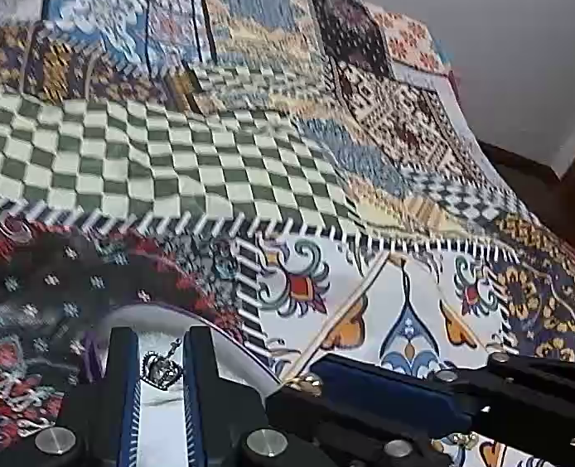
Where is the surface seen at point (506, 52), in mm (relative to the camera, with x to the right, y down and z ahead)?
(898, -680, 1792)

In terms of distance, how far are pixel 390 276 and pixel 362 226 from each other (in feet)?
0.14

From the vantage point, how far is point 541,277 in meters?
0.39

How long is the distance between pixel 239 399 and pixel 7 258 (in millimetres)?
168

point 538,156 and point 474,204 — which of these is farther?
point 538,156

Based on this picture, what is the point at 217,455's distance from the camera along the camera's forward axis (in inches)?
3.14

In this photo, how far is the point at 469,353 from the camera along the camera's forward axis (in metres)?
0.32

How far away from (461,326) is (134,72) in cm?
40.5

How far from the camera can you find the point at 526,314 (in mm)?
361

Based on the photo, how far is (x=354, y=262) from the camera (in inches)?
11.68

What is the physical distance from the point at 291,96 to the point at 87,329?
0.36m

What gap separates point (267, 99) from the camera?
0.48 meters

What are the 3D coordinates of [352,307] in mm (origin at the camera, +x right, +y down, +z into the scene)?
(38, 42, 287)

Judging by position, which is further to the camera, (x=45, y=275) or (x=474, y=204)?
(x=474, y=204)

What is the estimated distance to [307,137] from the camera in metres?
0.40

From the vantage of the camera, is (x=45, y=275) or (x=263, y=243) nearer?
(x=45, y=275)

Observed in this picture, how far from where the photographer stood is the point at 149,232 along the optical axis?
0.26m
